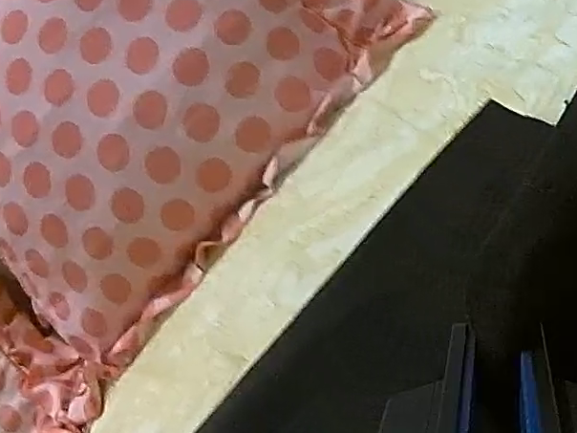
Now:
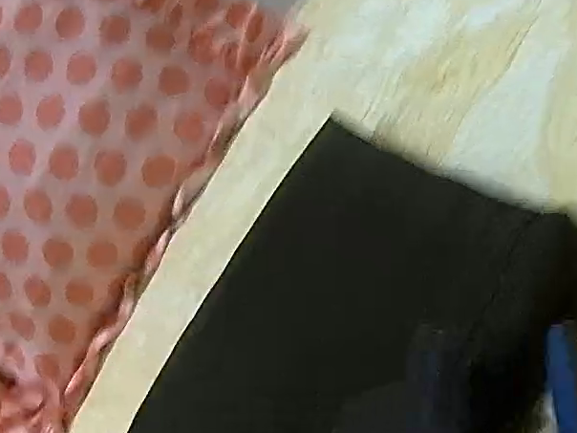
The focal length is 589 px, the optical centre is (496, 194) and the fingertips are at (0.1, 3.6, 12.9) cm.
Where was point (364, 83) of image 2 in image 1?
[524, 78]
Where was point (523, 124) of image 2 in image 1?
out of view
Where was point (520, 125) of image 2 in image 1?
out of view
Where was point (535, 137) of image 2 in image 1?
out of view
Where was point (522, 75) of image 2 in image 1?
out of view
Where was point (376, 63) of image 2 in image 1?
[536, 59]
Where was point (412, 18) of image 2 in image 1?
out of view
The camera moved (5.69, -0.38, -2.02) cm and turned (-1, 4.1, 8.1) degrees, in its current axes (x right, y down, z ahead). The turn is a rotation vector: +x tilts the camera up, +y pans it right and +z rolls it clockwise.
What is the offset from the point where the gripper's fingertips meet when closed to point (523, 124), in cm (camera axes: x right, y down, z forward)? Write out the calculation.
Same point in image 1: out of view, so can't triangulate
Estimated depth: about 20.6 cm
Right of the camera = (x - centre x) * depth / focal length = (523 - 496) * 20.6 / 589 = 0.9 cm
Down from the camera = (y - centre y) * depth / focal length = (124 - 194) * 20.6 / 589 = -2.4 cm
Offset = (right, down, depth) - fingertips = (0.9, -2.4, 20.6) - (0.1, 3.6, 12.9) = (0.8, -6.0, 7.7) cm
If I closed now, would that point be between the fingertips? no
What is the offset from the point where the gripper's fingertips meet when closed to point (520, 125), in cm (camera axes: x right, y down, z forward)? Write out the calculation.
Same point in image 1: out of view, so can't triangulate
Estimated depth: about 20.6 cm
Right of the camera = (x - centre x) * depth / focal length = (520 - 496) * 20.6 / 589 = 0.8 cm
Down from the camera = (y - centre y) * depth / focal length = (125 - 194) * 20.6 / 589 = -2.4 cm
Offset = (right, down, depth) - fingertips = (0.8, -2.4, 20.6) - (0.1, 3.6, 12.9) = (0.7, -6.0, 7.7) cm
If I closed now, would that point be between the fingertips? no
